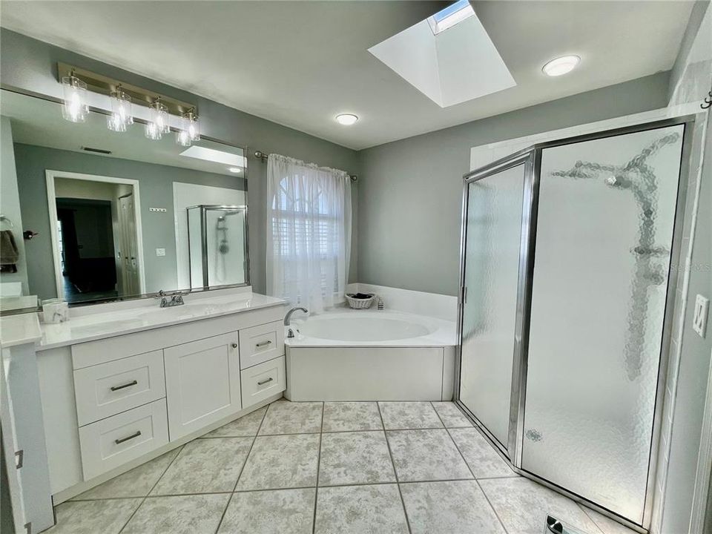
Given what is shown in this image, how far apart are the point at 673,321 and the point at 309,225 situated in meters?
2.60

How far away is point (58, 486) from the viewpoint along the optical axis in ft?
4.26

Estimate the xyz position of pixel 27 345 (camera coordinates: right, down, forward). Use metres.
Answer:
(-1.36, 0.33, 1.16)

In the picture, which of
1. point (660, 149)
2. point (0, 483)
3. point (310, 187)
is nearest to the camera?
point (0, 483)

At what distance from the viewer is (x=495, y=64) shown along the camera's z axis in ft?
6.10

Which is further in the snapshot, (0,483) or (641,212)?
(641,212)

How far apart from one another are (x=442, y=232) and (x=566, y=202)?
147cm

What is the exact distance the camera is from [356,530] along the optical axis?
1.25 metres

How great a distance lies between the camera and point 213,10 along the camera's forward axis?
1321 millimetres

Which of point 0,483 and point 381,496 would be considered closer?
point 0,483

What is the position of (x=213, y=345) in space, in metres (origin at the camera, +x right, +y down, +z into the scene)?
(-0.92, 0.50, 1.80)

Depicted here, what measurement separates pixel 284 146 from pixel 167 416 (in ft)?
7.69

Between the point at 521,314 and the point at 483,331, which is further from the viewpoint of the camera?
the point at 483,331

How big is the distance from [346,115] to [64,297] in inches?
92.9

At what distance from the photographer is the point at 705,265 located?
35.9 inches

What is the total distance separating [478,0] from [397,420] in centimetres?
246

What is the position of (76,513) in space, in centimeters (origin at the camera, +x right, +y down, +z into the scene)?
(-132, 117, 132)

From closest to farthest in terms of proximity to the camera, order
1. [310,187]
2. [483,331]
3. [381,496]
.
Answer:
[381,496], [483,331], [310,187]

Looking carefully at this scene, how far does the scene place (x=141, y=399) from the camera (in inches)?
59.7

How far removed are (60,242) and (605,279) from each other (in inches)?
114

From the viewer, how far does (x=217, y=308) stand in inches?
76.0

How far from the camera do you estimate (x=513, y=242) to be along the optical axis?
1.68 metres

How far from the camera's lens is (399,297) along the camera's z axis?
322 cm
